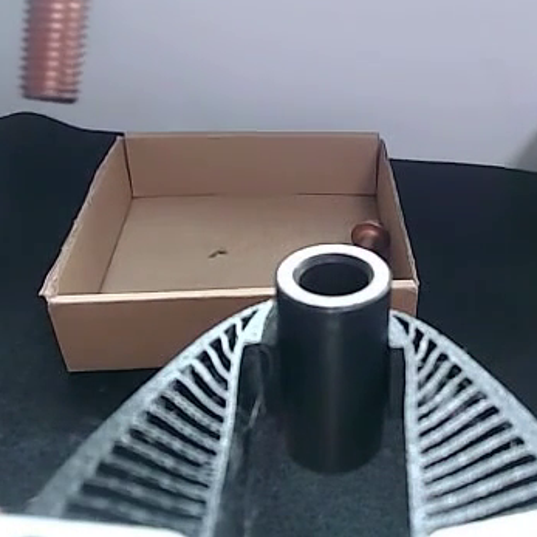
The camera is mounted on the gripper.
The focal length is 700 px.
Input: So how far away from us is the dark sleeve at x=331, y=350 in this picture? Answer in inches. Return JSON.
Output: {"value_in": 4.7}
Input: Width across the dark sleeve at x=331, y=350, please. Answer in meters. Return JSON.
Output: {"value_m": 0.021}
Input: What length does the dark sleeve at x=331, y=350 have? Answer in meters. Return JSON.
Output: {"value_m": 0.042}
